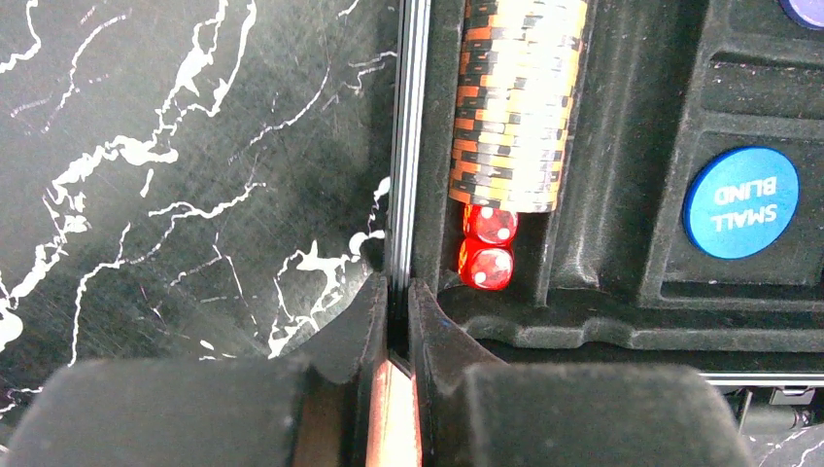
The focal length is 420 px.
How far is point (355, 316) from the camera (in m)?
0.103
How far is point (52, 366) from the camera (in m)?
0.183
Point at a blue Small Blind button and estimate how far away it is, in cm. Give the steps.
Position in the image: (740, 202)
Edge pixels: (697, 246), (786, 158)
Size in the image = sqrt((786 - 697)^2 + (246 - 158)^2) = 125 px
Actual size ≈ 5.0 cm
Depth = focal length * actual size / size in the image = 420 * 5.0 / 125 = 16.8 cm
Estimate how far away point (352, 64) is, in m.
0.159
